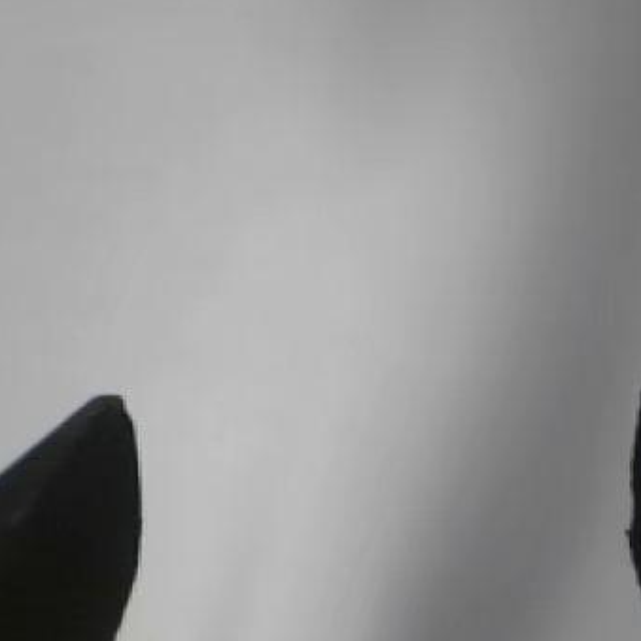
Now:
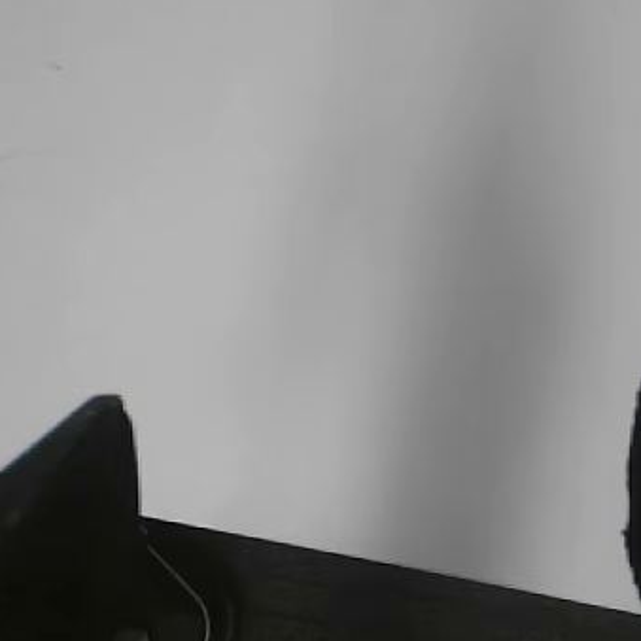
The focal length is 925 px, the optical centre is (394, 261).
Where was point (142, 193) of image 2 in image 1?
hidden
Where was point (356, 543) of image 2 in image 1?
out of view
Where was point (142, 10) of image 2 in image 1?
[8, 398]
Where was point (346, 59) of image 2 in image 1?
[287, 464]
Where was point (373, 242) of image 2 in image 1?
out of view
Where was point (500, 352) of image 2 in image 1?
out of view
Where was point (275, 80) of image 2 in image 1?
[191, 490]
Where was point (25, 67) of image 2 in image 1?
out of view
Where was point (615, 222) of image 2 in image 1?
out of view
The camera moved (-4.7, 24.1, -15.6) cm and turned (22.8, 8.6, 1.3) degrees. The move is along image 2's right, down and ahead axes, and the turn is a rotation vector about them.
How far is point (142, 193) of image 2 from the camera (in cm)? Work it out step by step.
In image 1: hidden, so can't triangulate
Depth by eye ~ 36.0 cm
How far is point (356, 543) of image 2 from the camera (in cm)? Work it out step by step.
In image 1: out of view, so can't triangulate
Depth by eye ~ 34.6 cm
